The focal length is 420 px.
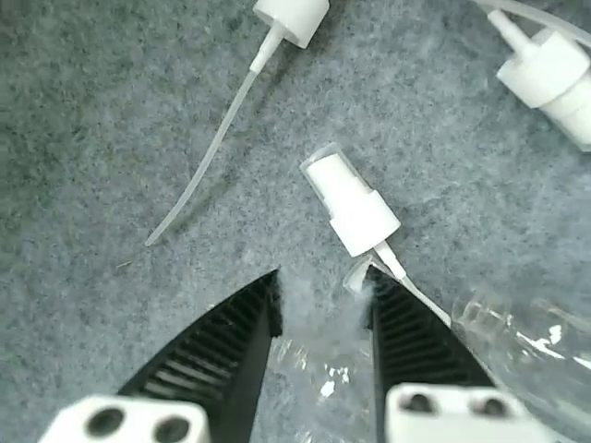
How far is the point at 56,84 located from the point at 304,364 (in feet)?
0.560

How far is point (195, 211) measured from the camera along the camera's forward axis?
0.624ft

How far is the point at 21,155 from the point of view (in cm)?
19.8

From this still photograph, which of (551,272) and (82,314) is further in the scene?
(82,314)

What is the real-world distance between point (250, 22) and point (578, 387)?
208 mm

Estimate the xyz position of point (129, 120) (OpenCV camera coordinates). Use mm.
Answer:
(-73, -45, 185)

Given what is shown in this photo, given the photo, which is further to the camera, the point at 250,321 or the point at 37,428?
the point at 37,428

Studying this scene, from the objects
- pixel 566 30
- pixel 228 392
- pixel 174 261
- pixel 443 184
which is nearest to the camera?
pixel 228 392

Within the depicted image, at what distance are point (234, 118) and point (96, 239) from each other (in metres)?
0.091

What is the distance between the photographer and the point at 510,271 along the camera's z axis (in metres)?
0.174

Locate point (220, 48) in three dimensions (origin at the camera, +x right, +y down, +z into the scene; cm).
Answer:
(-3.1, -7.1, 17.1)

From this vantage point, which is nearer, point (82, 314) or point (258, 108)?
point (258, 108)

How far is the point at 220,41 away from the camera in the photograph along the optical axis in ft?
0.559

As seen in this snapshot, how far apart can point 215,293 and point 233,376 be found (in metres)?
0.111

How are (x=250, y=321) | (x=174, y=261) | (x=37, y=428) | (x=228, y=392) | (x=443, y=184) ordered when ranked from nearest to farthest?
(x=228, y=392), (x=250, y=321), (x=443, y=184), (x=174, y=261), (x=37, y=428)

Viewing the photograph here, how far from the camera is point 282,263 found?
0.189 meters

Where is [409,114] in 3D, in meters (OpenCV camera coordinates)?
(0.045, -0.042, 0.165)

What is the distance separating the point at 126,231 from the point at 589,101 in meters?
0.194

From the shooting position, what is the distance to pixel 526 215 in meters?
0.167

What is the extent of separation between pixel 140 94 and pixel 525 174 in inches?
6.39

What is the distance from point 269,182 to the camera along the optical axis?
0.181m

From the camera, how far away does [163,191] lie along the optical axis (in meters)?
0.190

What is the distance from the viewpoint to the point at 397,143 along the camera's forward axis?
16.9 centimetres
